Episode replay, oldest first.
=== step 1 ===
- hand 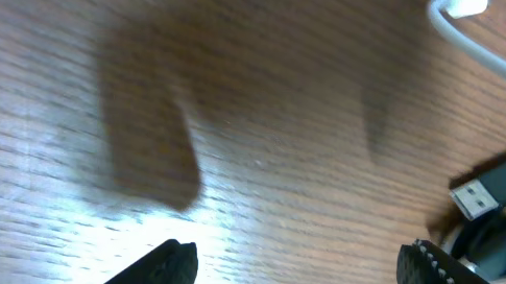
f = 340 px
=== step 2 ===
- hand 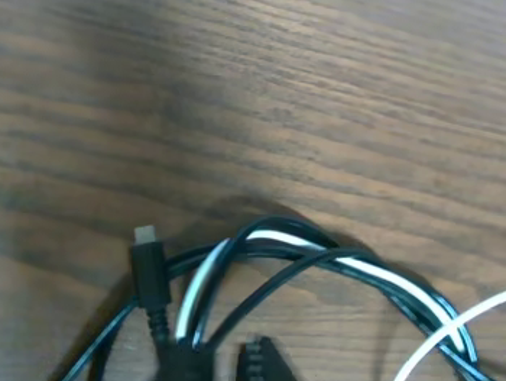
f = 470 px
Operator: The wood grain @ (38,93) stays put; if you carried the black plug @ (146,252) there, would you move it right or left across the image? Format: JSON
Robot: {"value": "left"}
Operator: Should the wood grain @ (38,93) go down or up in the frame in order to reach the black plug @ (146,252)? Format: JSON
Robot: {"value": "down"}
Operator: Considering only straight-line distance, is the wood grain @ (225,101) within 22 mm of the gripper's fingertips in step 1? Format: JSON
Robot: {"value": false}
